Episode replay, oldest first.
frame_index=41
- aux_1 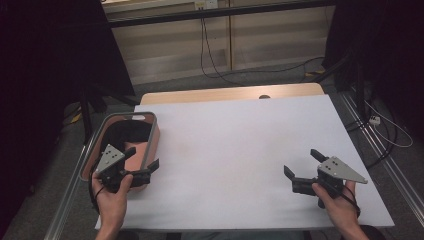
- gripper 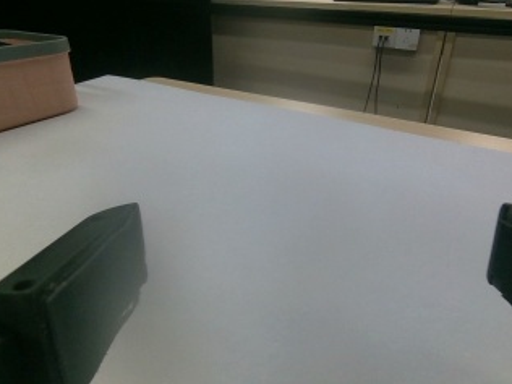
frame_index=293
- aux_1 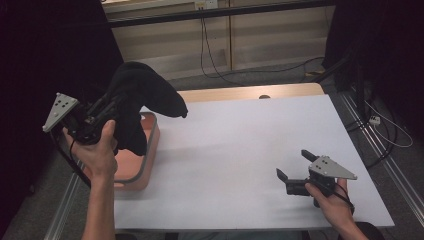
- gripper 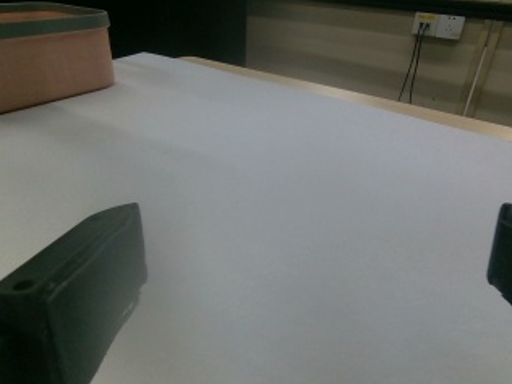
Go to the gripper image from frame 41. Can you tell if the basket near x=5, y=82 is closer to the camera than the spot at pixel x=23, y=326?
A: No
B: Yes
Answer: A
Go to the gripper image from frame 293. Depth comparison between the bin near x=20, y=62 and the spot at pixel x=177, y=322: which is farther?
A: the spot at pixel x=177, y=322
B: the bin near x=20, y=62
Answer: B
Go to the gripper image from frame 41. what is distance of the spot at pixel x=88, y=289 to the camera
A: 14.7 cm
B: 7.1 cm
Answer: B
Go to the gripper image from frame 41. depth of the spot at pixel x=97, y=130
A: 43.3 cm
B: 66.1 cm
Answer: A
